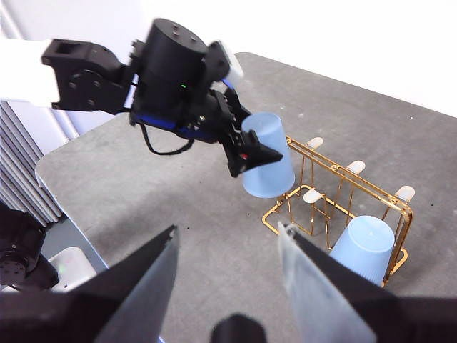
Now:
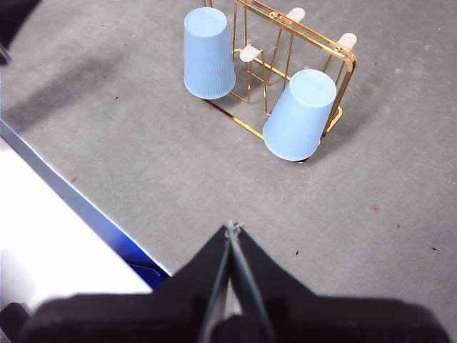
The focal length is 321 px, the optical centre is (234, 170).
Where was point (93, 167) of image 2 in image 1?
hidden
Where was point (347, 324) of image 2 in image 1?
on the gripper
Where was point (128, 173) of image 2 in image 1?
[191, 301]
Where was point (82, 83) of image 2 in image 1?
[161, 214]
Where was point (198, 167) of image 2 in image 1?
[258, 301]
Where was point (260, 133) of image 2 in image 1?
hidden
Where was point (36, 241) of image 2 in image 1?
out of view
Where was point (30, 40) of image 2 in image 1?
[124, 177]
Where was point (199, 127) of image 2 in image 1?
[259, 259]
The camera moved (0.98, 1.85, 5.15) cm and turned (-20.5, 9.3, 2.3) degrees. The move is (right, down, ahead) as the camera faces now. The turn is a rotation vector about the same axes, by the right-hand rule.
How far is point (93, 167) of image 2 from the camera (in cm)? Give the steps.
Match in image 1: hidden, so can't triangulate
Estimated depth ≈ 49.5 cm
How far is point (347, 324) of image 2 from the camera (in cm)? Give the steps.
Match in image 1: it moves with the camera, so can't triangulate
Estimated depth ≈ 5.4 cm
